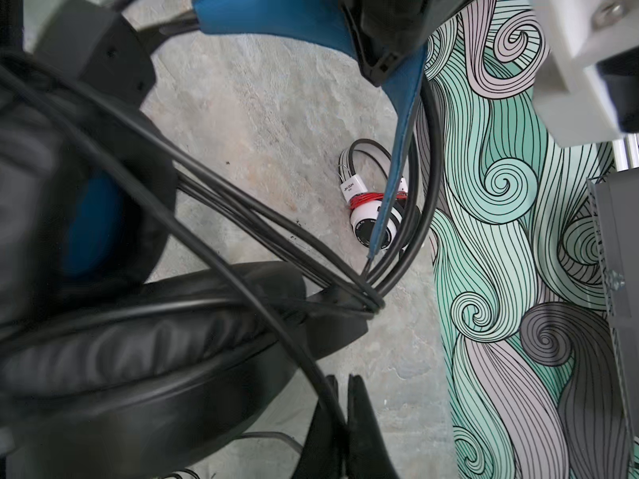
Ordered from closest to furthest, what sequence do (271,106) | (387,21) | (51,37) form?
(387,21) → (51,37) → (271,106)

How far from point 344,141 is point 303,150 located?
111 millimetres

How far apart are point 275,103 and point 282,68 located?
67mm

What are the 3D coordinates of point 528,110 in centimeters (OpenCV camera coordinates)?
(45.7, -26.5, 54.7)

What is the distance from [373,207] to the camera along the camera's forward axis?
0.453 meters

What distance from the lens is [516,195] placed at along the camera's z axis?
1.867 feet

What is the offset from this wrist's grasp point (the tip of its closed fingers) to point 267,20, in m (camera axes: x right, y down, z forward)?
(-0.033, -0.152, 0.042)

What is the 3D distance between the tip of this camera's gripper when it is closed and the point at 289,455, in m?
0.379

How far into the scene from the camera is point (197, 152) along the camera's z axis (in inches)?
14.08

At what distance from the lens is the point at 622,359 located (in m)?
0.345

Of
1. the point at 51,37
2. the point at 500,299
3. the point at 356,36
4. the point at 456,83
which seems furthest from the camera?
the point at 456,83

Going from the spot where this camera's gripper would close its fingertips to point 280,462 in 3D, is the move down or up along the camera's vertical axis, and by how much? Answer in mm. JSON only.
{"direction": "down", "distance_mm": 236}

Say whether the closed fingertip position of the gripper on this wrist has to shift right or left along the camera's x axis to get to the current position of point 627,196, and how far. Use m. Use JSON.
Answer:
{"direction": "right", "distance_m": 0.417}

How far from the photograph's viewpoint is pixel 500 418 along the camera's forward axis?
1.978ft

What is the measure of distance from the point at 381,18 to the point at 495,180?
2.168 ft

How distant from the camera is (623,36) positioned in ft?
0.215

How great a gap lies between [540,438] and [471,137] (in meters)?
0.653

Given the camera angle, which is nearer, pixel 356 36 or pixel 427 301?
pixel 356 36

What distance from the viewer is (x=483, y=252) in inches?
24.60

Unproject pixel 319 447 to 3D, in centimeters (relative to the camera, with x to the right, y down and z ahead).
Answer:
(0.0, 4.5, 6.4)

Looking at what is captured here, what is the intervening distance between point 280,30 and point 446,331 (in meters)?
0.740

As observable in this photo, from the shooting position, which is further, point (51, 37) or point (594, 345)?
point (594, 345)

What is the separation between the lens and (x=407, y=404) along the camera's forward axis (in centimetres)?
56.5

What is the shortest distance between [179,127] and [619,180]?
596 mm

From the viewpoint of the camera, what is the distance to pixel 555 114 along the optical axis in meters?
0.091

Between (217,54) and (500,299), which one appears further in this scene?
(500,299)

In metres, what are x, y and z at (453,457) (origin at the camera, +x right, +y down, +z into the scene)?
(0.337, 0.512, 0.656)
